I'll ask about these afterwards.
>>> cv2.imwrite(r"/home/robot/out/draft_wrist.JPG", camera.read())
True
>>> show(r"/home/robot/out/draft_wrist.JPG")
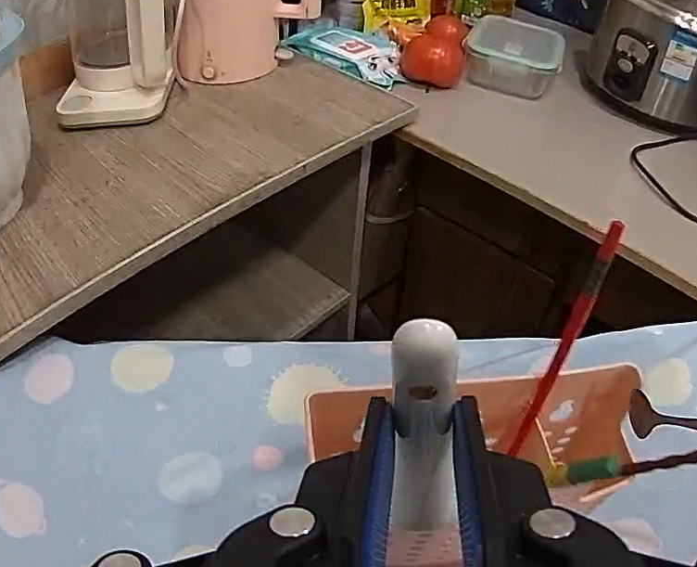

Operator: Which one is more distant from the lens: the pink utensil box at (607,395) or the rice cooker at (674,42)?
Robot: The rice cooker.
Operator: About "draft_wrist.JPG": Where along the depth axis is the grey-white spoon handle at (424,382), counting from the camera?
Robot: About 0.108 metres.
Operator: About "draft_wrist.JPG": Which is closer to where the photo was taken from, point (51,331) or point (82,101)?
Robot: Point (51,331).
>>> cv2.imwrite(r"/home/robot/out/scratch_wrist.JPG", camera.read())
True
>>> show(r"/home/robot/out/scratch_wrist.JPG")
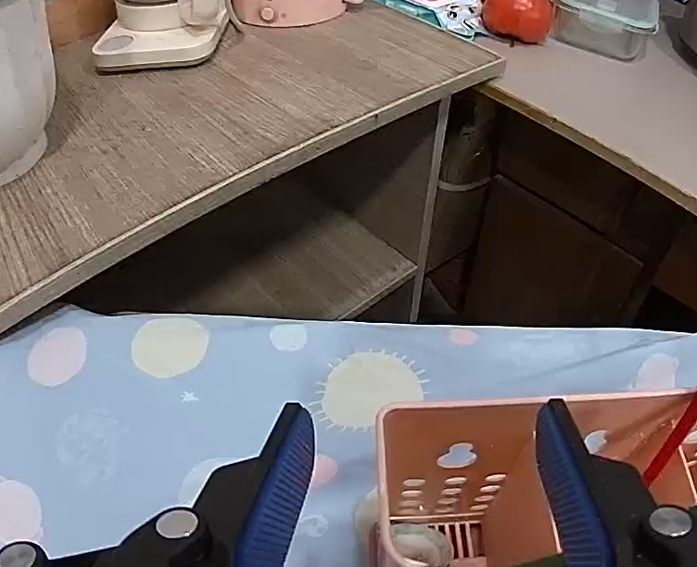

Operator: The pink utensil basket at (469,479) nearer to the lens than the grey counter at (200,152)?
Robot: Yes.
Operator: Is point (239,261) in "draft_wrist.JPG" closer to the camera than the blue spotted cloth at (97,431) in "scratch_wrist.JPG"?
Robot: No.
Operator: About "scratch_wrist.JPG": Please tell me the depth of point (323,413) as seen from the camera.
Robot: About 0.340 metres.
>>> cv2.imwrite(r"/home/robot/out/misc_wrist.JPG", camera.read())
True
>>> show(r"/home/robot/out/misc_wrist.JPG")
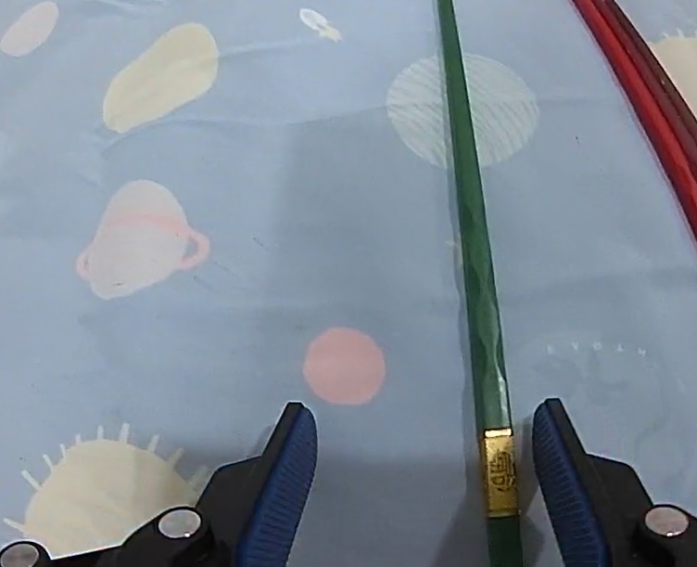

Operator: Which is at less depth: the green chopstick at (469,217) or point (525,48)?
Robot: The green chopstick at (469,217).
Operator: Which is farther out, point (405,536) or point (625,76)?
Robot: Point (625,76).
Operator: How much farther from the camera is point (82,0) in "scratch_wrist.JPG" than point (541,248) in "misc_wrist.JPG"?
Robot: 0.446 metres.
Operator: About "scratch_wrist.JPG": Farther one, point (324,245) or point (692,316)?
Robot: Point (324,245).
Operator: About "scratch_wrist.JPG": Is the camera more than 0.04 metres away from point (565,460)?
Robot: Yes.
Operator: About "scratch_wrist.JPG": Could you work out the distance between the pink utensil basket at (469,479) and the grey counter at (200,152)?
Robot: About 0.332 metres.
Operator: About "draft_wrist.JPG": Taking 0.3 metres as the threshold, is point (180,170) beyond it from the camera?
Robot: Yes.
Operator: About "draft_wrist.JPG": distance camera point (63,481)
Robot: About 0.369 metres.
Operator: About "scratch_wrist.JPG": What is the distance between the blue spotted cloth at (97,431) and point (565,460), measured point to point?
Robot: About 0.310 metres.
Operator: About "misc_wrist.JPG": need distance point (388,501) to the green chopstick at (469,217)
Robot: About 0.076 metres.
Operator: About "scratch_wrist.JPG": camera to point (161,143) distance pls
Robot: About 0.459 metres.
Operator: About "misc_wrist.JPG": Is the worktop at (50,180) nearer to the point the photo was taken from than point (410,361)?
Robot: No.
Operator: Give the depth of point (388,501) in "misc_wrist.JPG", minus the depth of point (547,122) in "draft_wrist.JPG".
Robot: -0.631 metres.
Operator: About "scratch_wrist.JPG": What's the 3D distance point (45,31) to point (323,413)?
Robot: About 0.363 metres.
